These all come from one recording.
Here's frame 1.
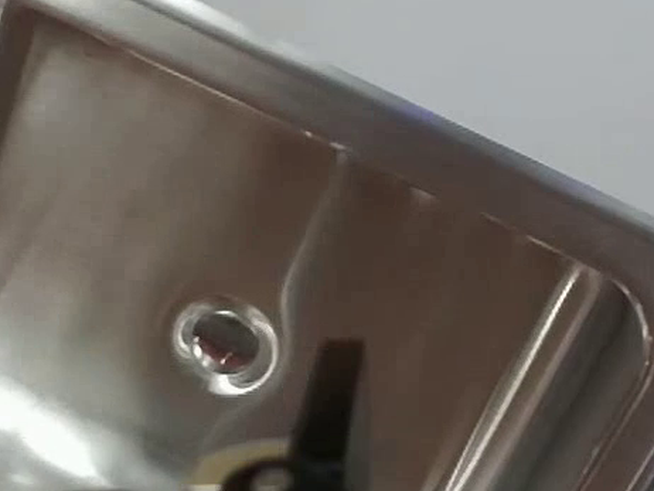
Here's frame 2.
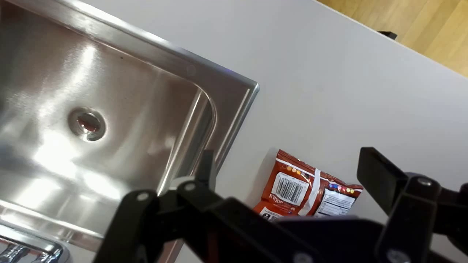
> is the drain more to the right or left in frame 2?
left
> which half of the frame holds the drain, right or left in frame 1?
left
